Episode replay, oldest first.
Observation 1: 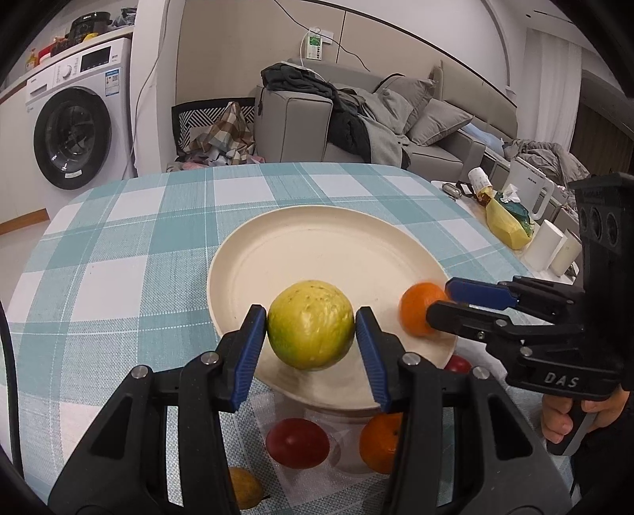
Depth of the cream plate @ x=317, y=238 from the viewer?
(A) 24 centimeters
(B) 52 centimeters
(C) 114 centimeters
A
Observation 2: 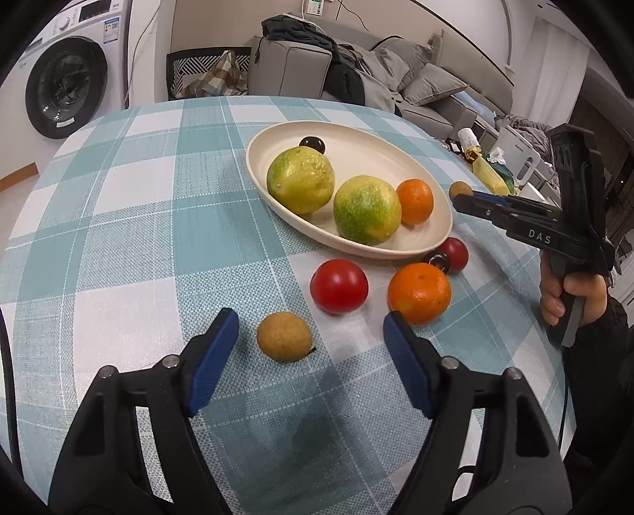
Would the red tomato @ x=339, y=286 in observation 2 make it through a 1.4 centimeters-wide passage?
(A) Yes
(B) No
B
